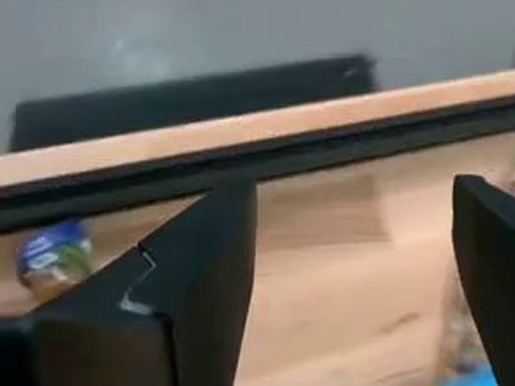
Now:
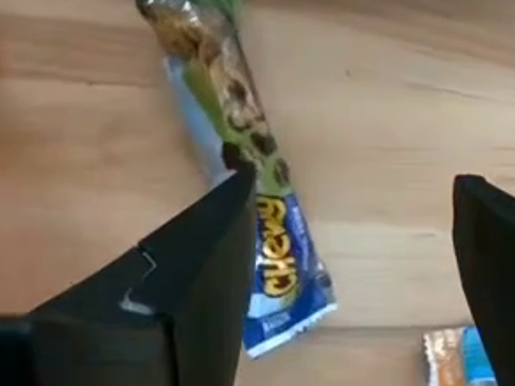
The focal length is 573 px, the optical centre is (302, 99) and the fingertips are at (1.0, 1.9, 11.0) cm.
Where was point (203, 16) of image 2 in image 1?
[69, 273]
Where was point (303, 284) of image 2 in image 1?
out of view
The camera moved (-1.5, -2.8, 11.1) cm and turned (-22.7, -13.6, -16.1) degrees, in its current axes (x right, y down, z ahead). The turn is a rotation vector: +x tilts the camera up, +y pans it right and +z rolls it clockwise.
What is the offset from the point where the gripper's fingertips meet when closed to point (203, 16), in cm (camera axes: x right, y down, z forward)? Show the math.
Same point in image 1: (69, 273)
Lens distortion: small, but the parallax is too slight for a reliable depth
Depth by eye ≈ 17.6 cm
Right of the camera = (x − centre x) × depth / focal length = (203 − 302) × 17.6 / 573 = -3.0 cm
Down from the camera = (y − centre y) × depth / focal length = (16 − 99) × 17.6 / 573 = -2.5 cm
From the fingertips = (right, down, depth) − fingertips = (-3.0, -2.5, 17.6) − (1.0, 1.9, 11.0) = (-4.0, -4.4, 6.6) cm
If I closed now, would that point be between the fingertips? no
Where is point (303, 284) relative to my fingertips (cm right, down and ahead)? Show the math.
Same point in image 1: out of view, so can't triangulate
Depth by eye ≈ 18.1 cm
Right of the camera = (x − centre x) × depth / focal length = (303 − 302) × 18.1 / 573 = 0.0 cm
Down from the camera = (y − centre y) × depth / focal length = (284 − 99) × 18.1 / 573 = 5.8 cm
From the fingertips = (right, down, depth) − fingertips = (0.0, 5.8, 18.1) − (1.0, 1.9, 11.0) = (-1.0, 3.9, 7.1) cm
If I closed now, would that point be between the fingertips? no
